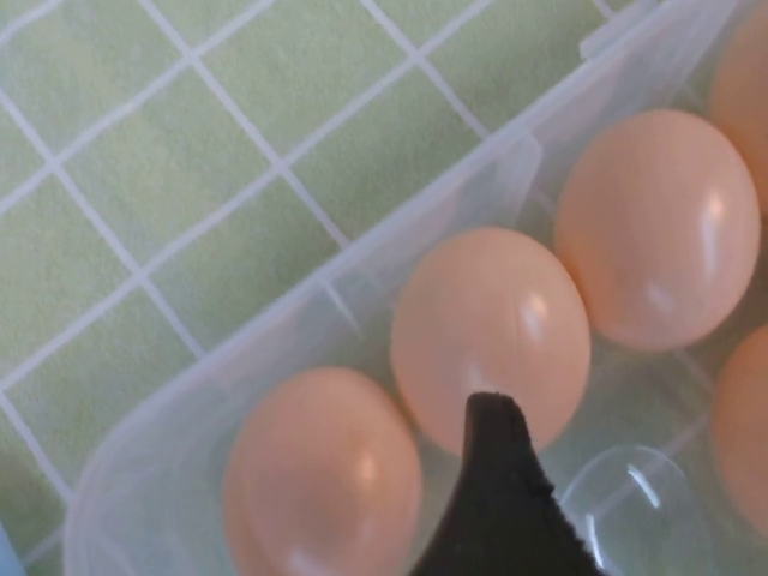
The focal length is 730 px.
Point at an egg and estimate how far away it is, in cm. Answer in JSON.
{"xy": [490, 336], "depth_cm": 14.2}
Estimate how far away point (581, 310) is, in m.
0.150
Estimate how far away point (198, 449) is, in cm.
18.8
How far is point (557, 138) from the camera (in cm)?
18.8
